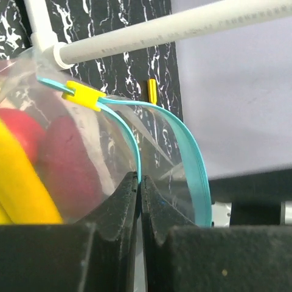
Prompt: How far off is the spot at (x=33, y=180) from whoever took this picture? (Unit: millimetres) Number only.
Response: 190

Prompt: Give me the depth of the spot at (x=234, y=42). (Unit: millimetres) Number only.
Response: 703

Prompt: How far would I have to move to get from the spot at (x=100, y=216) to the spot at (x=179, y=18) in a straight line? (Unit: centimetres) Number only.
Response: 21.9

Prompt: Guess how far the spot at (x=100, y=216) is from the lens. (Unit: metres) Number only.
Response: 0.085

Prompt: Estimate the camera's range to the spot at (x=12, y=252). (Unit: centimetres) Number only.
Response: 3.1

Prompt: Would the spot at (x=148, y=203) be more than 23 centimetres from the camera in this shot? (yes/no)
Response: no

